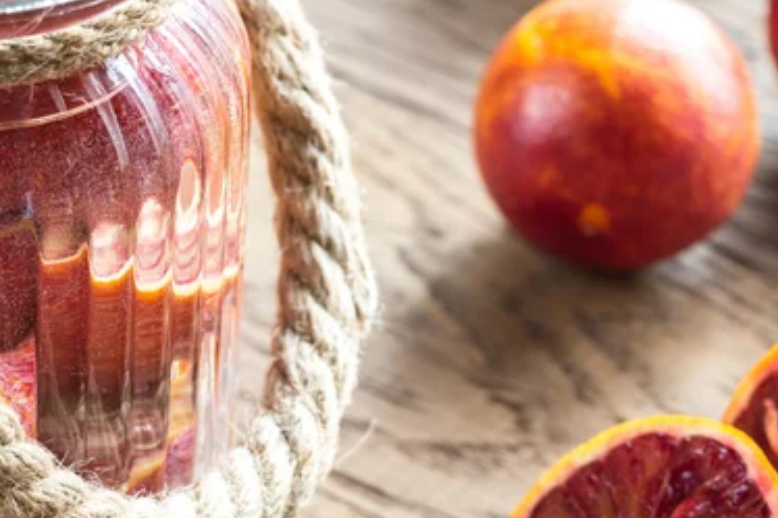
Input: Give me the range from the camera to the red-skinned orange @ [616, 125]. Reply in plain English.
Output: About 70.8 centimetres.
